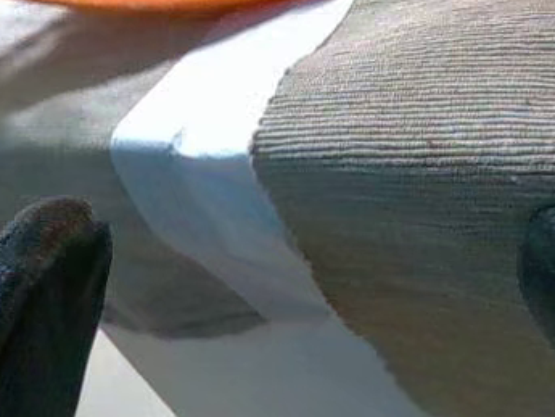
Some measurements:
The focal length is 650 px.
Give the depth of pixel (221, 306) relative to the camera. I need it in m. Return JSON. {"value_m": 0.206}
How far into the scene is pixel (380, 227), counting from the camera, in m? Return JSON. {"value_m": 0.121}
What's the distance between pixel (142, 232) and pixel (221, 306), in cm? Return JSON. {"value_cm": 3.8}
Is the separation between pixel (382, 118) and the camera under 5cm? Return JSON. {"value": false}
